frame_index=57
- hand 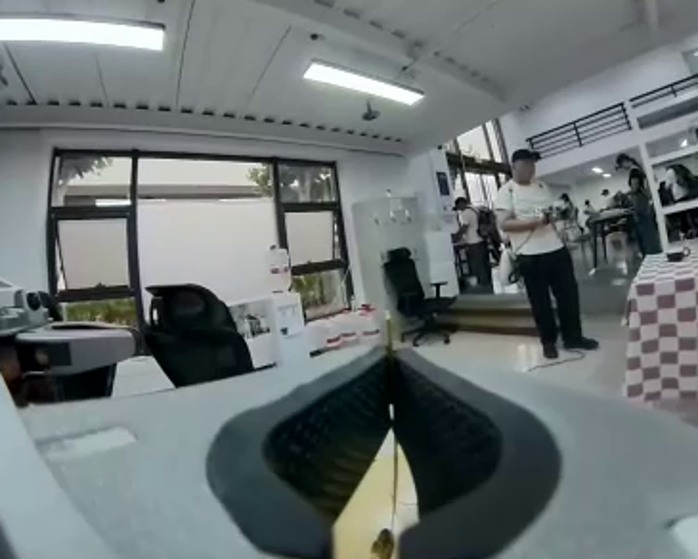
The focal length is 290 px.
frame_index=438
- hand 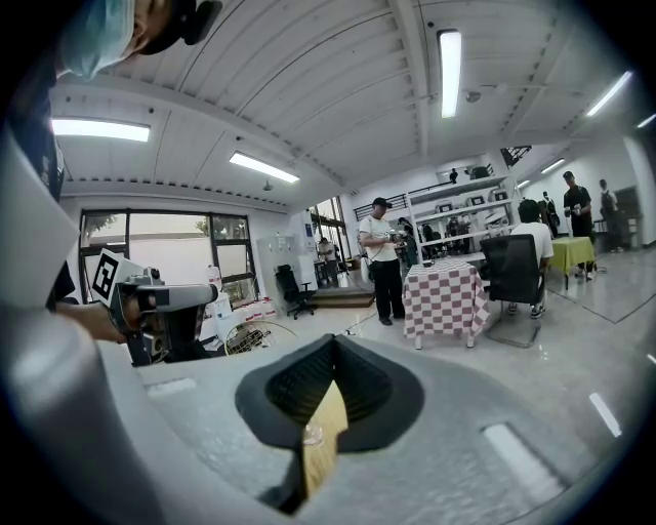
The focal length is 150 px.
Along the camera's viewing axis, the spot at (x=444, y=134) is 211 cm out.
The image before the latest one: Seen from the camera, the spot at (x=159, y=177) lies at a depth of 316 cm.
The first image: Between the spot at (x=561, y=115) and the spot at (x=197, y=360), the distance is 757 cm.
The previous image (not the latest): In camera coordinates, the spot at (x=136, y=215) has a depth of 301 cm.
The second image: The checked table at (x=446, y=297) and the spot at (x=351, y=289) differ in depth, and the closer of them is the checked table at (x=446, y=297).
